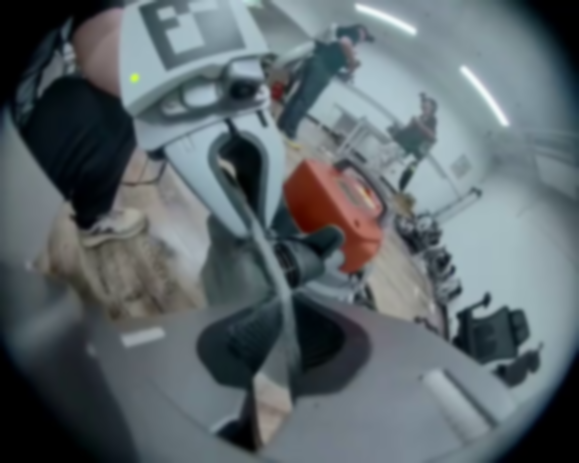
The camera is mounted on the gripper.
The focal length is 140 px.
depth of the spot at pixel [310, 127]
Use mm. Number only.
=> 2591
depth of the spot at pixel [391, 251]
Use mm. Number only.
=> 1190
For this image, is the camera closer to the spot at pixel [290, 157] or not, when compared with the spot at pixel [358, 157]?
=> yes
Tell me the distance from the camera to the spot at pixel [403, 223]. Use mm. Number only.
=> 1616
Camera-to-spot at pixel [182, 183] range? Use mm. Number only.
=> 529
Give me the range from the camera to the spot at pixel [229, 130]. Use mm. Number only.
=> 98
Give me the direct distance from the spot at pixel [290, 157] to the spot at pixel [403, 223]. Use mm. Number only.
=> 1762
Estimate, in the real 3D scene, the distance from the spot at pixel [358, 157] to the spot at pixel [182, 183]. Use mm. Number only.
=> 4000
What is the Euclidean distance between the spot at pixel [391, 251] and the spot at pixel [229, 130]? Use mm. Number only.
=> 1577
